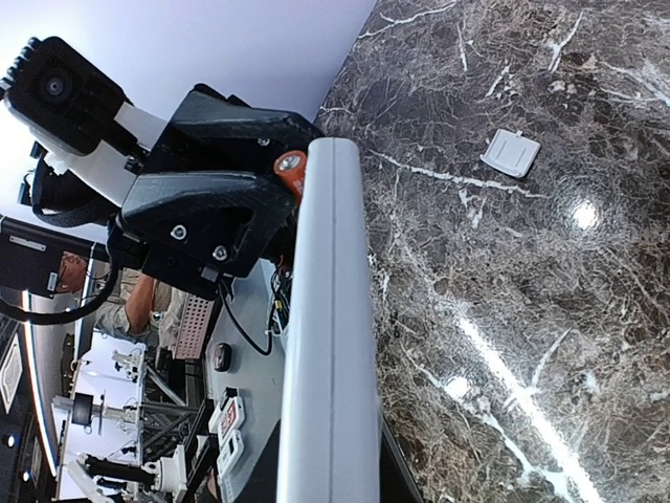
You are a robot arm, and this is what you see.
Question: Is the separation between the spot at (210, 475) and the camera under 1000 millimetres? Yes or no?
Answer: Yes

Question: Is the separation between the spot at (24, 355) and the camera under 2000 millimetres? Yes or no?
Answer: No

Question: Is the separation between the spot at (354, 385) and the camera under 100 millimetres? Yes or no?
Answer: Yes

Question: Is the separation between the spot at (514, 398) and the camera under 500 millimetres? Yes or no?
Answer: Yes

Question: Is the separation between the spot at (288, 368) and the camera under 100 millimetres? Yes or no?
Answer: Yes

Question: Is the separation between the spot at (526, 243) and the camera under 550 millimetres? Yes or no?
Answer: Yes

